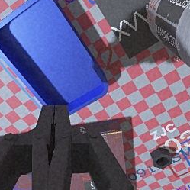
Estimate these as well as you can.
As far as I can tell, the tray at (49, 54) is 19.7cm from the camera.
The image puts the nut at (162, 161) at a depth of 26.6cm.
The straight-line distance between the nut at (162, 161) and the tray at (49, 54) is 16.7cm.
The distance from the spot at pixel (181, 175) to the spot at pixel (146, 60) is 15.2cm.
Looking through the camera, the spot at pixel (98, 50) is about 20.2cm away.
